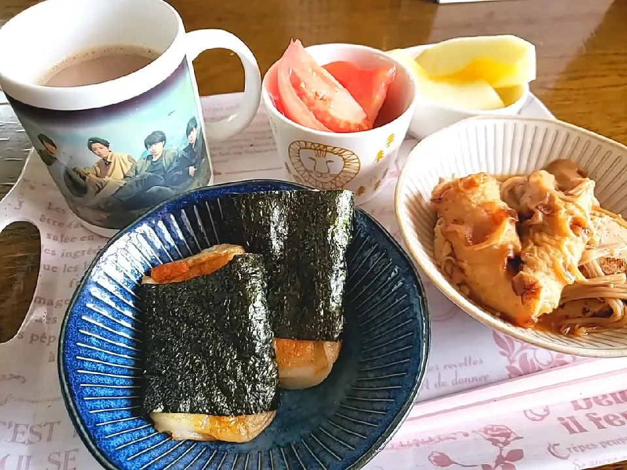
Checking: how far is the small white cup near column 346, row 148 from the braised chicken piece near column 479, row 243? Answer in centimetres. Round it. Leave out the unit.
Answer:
8
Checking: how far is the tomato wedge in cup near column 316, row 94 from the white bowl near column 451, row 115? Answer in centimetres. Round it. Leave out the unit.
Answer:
8
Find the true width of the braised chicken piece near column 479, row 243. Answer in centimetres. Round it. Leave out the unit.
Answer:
4
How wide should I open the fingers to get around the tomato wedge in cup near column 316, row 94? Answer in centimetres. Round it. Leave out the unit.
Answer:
3
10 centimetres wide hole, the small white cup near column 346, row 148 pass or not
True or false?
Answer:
true
